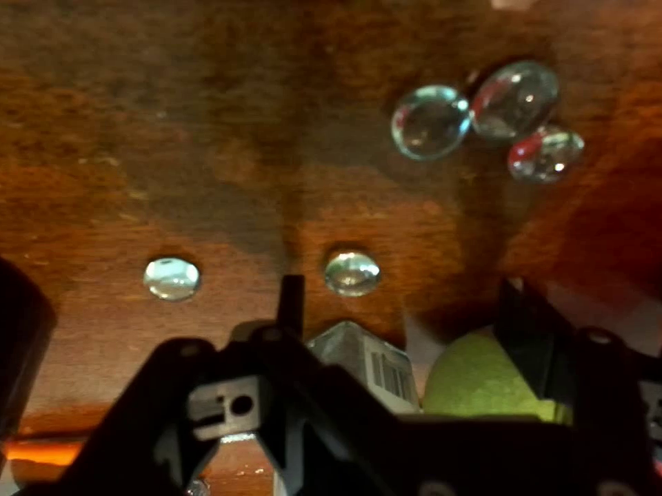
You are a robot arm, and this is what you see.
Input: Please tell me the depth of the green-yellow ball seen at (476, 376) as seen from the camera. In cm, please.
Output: Estimated at 16.6 centimetres.
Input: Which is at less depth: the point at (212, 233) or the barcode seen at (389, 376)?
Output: It's the point at (212, 233).
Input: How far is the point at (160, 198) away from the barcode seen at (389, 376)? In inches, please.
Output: They're about 4.1 inches apart.
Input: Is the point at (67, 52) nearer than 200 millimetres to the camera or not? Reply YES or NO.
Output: YES
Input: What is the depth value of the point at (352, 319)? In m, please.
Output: About 0.193 metres.
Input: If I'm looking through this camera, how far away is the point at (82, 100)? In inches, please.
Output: 4.7 inches, roughly.
